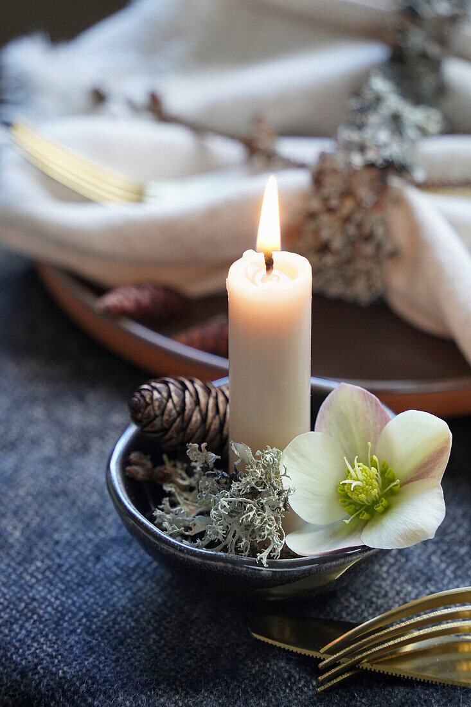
Prompt: Are the camera and the pine cone at pixel (x=182, y=412) separated by more than 50 cm?
Response: no

Prompt: Are the camera and the black ceramic bowl separated by more than 12 cm?
Response: yes

Prompt: Are the camera and the hellebore flower separated by more than 70 cm?
Response: no

